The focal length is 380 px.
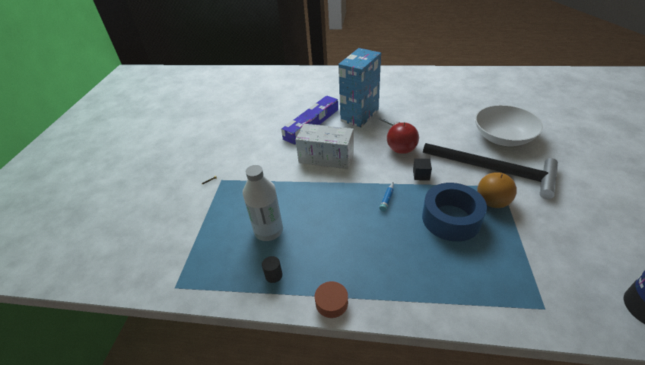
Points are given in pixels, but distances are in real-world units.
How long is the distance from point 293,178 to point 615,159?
741mm

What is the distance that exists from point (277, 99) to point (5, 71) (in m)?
0.709

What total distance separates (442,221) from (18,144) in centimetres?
111.5

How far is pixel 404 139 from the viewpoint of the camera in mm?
882

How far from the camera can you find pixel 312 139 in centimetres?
87.6

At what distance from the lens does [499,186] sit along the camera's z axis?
2.427 ft

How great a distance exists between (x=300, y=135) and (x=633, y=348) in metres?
0.704

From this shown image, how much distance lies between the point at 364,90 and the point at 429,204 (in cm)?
37.1

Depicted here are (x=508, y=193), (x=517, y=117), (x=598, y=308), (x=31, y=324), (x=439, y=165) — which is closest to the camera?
(x=598, y=308)

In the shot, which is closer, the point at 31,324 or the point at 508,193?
the point at 508,193

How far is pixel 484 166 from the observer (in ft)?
2.829

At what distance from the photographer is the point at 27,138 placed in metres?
1.061

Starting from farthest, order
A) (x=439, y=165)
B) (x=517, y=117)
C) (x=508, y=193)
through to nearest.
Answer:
(x=517, y=117), (x=439, y=165), (x=508, y=193)

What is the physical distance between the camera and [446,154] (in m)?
0.892

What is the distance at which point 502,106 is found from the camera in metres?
0.979

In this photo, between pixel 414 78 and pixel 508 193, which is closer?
pixel 508 193

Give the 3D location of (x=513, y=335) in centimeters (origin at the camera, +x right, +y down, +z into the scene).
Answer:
(29.7, 23.8, 59.0)

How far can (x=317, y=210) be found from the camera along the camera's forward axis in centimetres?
81.0

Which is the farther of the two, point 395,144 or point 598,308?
point 395,144

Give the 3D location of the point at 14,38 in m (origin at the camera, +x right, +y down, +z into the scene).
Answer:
(-0.819, -0.383, 1.008)

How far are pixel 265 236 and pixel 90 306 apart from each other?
332 millimetres

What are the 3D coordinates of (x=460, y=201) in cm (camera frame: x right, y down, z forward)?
(28.2, 3.8, 77.6)

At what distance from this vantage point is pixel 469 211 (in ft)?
2.512
